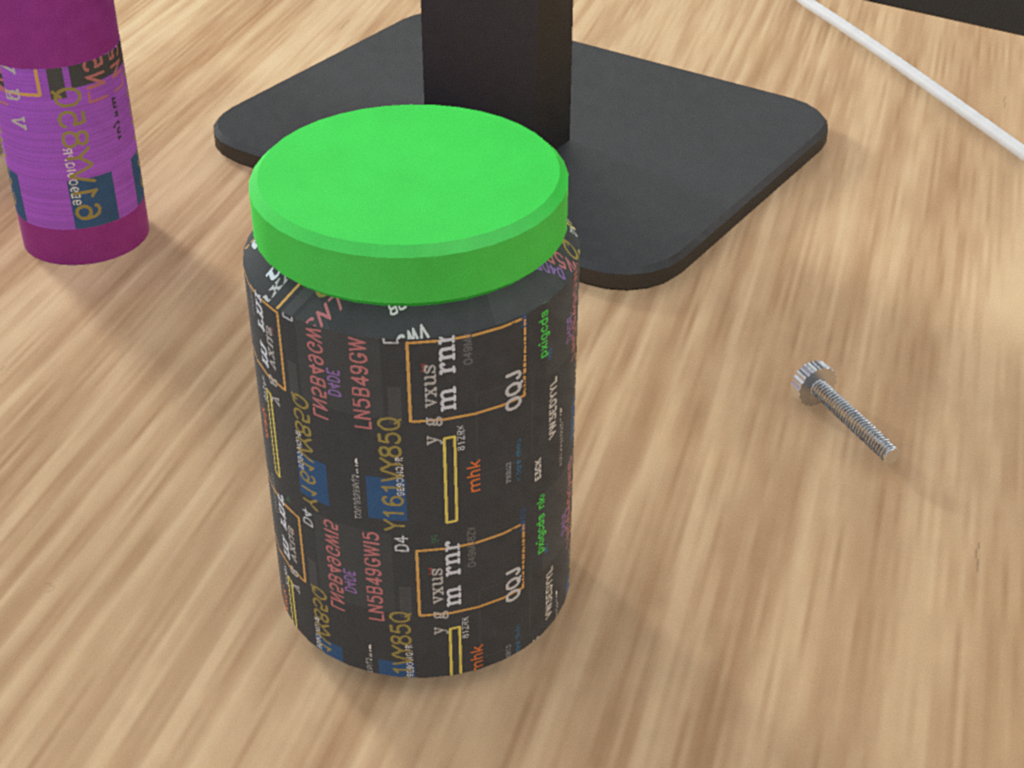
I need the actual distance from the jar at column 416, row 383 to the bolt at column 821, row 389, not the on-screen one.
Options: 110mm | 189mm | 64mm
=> 189mm
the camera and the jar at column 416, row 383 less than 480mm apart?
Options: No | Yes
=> Yes
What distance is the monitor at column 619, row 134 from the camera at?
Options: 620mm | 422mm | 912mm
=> 620mm
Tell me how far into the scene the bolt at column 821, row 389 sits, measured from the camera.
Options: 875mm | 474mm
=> 474mm
